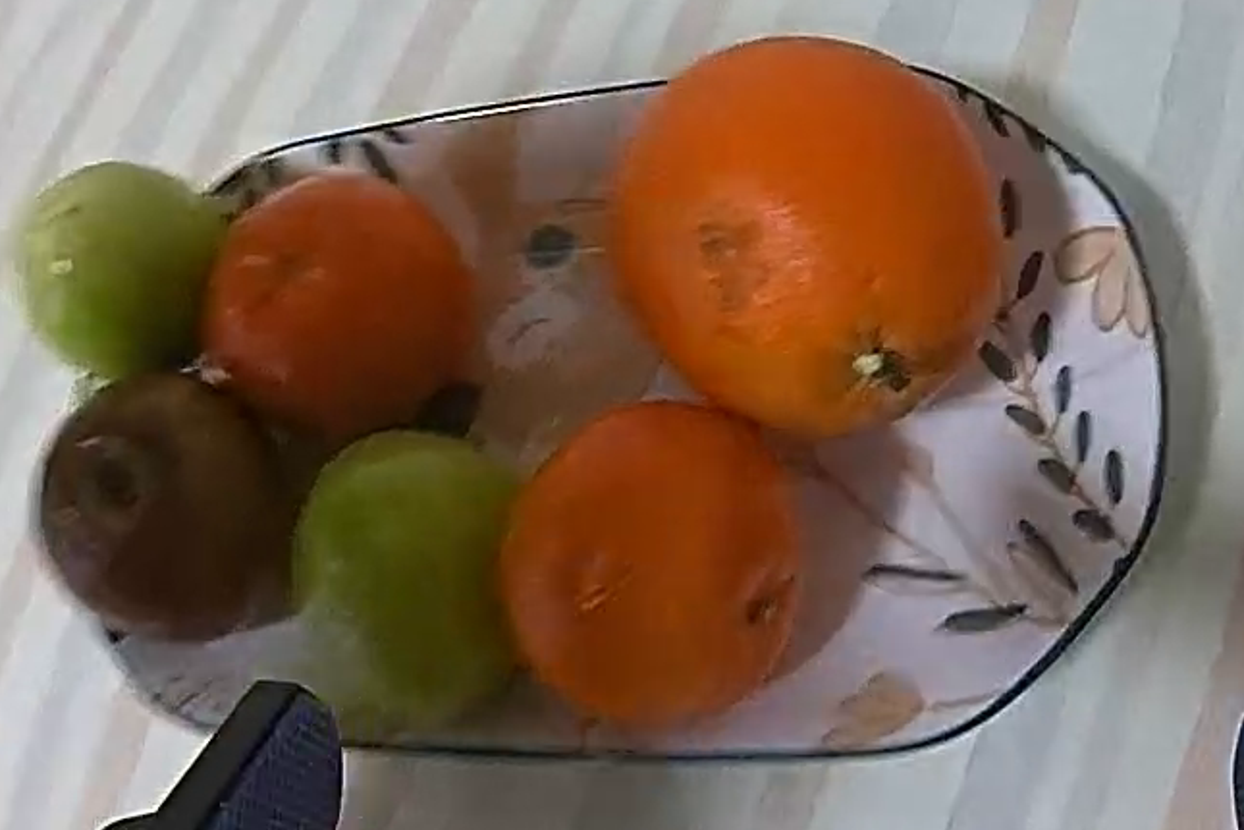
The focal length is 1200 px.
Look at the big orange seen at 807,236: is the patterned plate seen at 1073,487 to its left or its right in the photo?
Right.

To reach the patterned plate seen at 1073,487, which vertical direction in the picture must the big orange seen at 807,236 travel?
Down.

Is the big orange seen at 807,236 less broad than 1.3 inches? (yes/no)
No.

